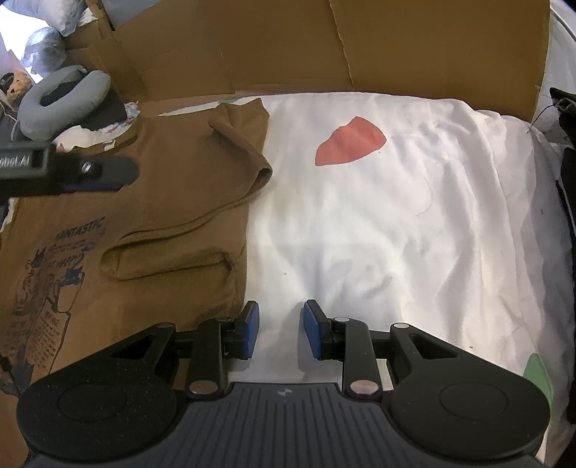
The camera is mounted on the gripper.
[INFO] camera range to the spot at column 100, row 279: 20 centimetres
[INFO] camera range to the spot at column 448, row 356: 7 centimetres
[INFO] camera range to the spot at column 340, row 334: 10 centimetres
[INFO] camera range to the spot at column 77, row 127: 41 centimetres
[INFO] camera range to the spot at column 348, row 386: 6 centimetres
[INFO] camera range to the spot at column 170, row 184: 25 centimetres
